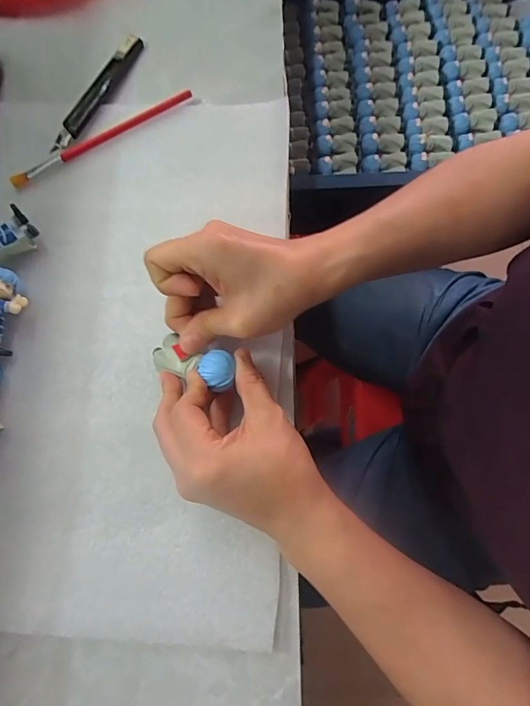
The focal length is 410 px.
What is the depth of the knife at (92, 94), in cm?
35.5
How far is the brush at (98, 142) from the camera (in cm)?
34.3
